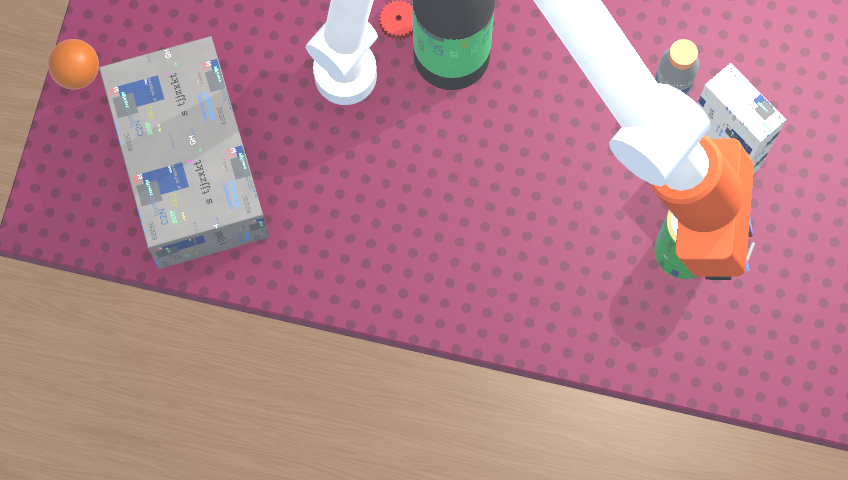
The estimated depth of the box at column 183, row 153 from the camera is 2.05 m.
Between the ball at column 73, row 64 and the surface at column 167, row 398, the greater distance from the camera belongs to the surface at column 167, row 398.
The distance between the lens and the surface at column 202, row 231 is 2.02 m.
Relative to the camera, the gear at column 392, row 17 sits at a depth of 2.17 m.
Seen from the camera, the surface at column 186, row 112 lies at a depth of 2.06 m.
